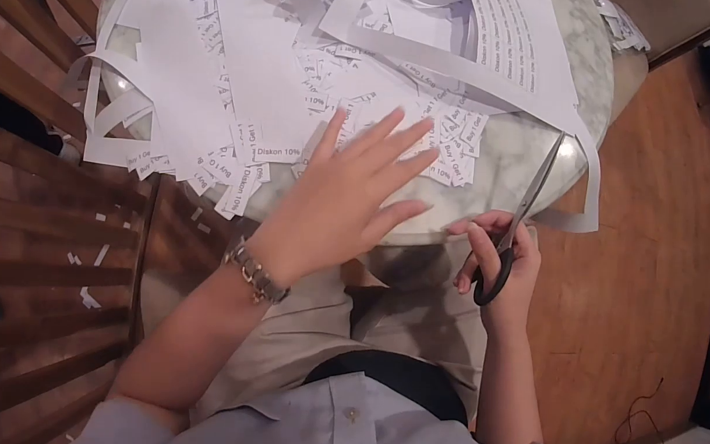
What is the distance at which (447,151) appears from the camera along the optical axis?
30.9 centimetres

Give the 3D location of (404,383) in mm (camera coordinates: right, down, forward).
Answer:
(51, 159, 329)

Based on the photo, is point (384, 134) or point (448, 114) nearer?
point (384, 134)

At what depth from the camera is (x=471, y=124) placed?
0.31 m

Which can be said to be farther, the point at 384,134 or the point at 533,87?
the point at 533,87

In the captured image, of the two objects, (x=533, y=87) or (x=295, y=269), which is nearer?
(x=295, y=269)

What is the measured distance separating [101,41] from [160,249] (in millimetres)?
763

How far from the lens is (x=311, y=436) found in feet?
0.74

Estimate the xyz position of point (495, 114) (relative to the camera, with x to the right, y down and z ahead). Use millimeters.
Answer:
(138, -104, 320)

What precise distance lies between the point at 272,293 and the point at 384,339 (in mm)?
228

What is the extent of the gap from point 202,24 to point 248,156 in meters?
0.16

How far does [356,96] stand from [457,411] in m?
0.32

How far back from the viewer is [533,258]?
0.866ft

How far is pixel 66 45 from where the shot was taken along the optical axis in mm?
450

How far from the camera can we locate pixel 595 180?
34.6 cm

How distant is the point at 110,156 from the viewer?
28.8 centimetres

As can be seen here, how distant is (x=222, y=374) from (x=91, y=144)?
293mm

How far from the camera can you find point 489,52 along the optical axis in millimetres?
290

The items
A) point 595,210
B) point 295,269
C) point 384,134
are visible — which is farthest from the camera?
point 595,210

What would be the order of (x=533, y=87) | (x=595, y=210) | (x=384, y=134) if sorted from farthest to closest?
(x=595, y=210)
(x=533, y=87)
(x=384, y=134)

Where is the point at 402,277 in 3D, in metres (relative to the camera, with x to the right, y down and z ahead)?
(0.056, 0.064, 0.415)

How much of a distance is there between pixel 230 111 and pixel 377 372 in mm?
279

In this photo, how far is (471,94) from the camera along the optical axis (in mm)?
317
